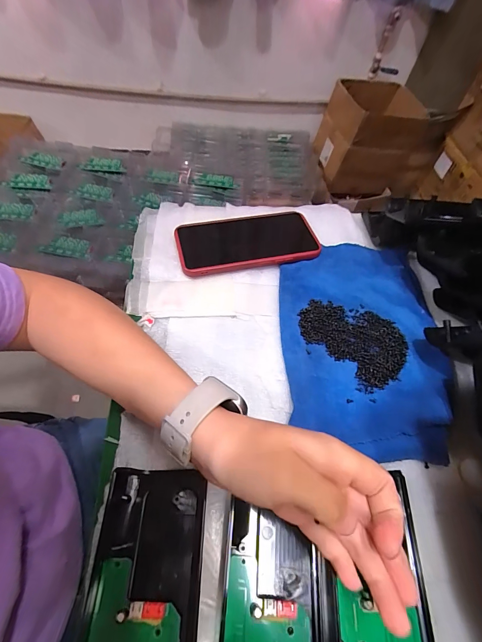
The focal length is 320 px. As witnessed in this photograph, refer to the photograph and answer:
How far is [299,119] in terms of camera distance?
1424 mm

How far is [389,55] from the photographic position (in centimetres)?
119.4

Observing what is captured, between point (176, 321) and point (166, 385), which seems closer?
point (166, 385)

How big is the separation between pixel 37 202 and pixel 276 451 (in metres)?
0.876

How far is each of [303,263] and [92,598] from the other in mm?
339

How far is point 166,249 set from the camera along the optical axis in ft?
1.228

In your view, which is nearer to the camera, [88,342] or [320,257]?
[88,342]

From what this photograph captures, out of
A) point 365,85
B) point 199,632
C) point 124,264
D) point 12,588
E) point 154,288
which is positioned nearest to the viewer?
point 199,632

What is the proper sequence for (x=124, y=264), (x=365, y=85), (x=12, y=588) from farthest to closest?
(x=365, y=85)
(x=124, y=264)
(x=12, y=588)

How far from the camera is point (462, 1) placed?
1.022 metres

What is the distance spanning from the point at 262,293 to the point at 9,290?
0.231 metres

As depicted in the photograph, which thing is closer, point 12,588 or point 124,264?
point 12,588

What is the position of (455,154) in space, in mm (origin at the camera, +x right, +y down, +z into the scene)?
(920, -713, 1358)

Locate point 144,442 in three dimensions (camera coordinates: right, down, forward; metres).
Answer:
(-0.082, 0.104, 0.269)

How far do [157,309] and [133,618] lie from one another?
0.238m

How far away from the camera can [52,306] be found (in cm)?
27.2

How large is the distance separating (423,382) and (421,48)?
148.9cm

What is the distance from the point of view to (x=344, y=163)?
1.333 meters

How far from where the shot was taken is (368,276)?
36.9 centimetres

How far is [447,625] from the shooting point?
0.716ft

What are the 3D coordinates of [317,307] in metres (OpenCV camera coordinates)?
(0.082, -0.015, 0.338)

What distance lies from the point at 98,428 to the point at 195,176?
2.359 feet

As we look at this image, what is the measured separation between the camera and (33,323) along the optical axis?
276 millimetres
